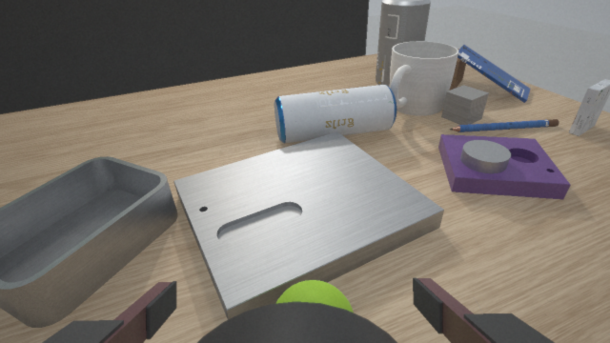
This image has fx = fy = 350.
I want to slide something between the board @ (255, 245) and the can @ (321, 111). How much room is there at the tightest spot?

5 mm

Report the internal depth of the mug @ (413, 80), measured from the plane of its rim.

72 mm

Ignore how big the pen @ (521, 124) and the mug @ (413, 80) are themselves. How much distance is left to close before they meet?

46 mm

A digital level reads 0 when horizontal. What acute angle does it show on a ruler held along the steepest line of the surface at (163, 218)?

90°

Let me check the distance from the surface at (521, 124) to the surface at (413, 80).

136 mm

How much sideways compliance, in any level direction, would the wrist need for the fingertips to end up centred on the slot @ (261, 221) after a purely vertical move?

107 mm

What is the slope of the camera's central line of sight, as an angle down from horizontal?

34°

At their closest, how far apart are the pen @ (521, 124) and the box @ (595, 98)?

14 mm

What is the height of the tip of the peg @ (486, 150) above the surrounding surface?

12 mm

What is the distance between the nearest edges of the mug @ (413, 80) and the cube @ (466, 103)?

7 mm

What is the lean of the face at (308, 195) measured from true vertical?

90°

